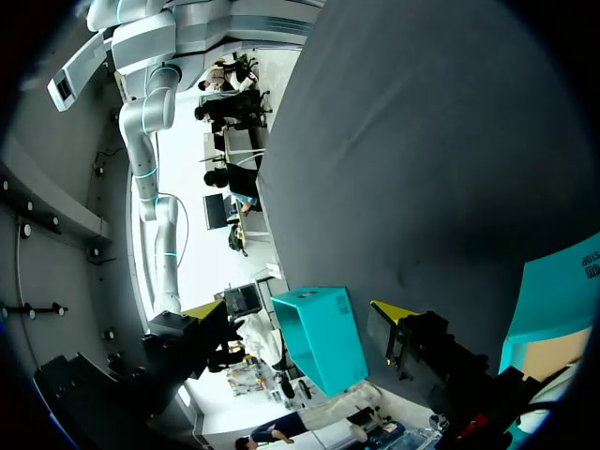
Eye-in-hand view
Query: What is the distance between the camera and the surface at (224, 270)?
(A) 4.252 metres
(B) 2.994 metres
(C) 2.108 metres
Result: (B) 2.994 metres
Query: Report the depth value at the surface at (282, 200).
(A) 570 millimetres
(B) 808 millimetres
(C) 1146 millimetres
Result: (B) 808 millimetres
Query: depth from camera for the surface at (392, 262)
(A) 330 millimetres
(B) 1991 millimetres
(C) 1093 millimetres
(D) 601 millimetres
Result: (A) 330 millimetres
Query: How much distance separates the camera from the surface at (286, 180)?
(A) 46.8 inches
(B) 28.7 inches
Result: (B) 28.7 inches
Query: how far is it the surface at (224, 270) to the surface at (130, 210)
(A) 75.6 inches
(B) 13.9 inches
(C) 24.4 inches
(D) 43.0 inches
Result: (A) 75.6 inches
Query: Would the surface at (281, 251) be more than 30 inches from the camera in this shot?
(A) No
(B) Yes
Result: (B) Yes
